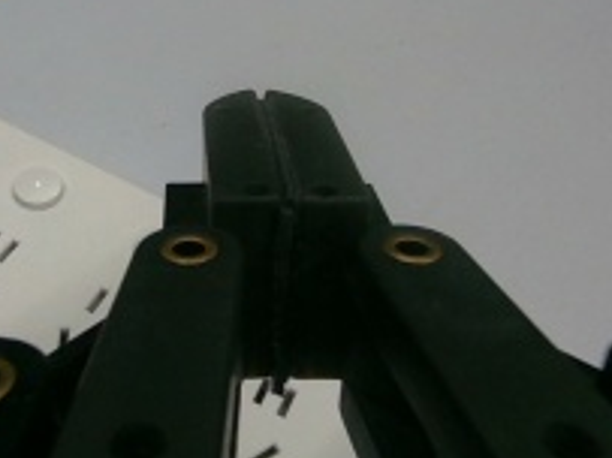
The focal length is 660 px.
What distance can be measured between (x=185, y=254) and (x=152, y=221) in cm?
11.5

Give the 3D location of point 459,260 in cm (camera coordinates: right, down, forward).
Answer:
(1.7, 0.3, 7.9)

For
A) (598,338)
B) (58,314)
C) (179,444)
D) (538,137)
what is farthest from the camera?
(538,137)

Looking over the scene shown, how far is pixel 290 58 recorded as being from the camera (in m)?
0.296

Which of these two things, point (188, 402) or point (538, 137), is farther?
point (538, 137)

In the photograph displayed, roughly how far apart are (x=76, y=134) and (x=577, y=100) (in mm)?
226

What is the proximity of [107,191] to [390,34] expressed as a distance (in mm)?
185

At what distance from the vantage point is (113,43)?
0.910 feet

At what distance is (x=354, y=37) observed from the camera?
314 mm

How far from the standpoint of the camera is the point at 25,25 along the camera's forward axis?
0.273 meters

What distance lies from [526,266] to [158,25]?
0.186 m

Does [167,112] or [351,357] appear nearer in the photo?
[351,357]

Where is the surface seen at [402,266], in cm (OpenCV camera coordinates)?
(1.1, 0.4, 7.7)

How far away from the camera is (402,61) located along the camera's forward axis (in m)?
0.309

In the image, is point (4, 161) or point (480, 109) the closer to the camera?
point (4, 161)

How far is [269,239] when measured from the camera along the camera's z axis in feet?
0.278

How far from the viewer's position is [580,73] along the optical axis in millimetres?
331

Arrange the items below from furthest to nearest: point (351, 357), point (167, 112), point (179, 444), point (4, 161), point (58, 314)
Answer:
point (167, 112)
point (4, 161)
point (58, 314)
point (351, 357)
point (179, 444)

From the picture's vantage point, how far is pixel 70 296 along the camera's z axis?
0.168 meters

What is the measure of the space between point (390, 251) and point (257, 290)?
0.060 ft

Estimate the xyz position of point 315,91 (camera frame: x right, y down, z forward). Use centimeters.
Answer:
(0.3, -6.0, 28.5)

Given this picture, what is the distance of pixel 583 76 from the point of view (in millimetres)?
330

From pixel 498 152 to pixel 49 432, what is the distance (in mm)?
252
